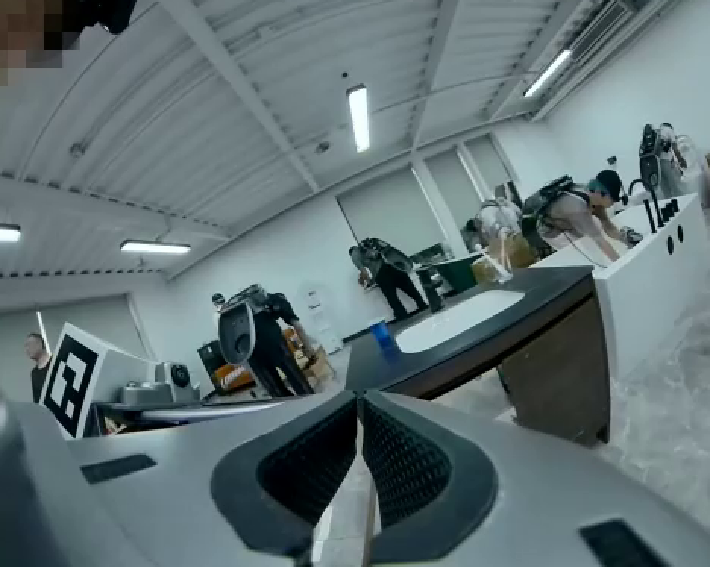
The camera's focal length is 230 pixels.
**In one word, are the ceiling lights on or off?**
On

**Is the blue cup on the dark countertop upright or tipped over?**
Upright

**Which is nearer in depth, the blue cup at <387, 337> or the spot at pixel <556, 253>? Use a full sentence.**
Of the blue cup at <387, 337> and the spot at pixel <556, 253>, the shallower in depth is the blue cup at <387, 337>.

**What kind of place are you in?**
You are in a large white indoor workspace where several people are working at different stations.

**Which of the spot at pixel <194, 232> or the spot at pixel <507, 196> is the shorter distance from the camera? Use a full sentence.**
The nearer to the camera, of the spot at pixel <194, 232> and the spot at pixel <507, 196>, is the spot at pixel <194, 232>.

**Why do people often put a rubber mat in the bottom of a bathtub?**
To prevent slipping

